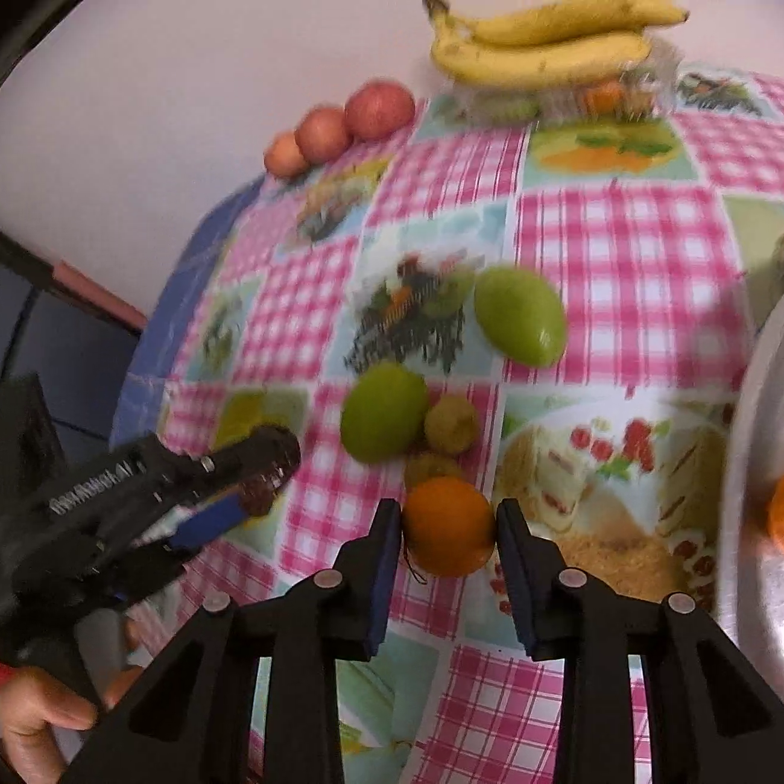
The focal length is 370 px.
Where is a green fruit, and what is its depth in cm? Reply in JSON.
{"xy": [521, 316], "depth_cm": 14.6}
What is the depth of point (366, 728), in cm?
14.2
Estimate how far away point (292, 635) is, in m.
0.060
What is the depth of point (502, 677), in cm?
13.2
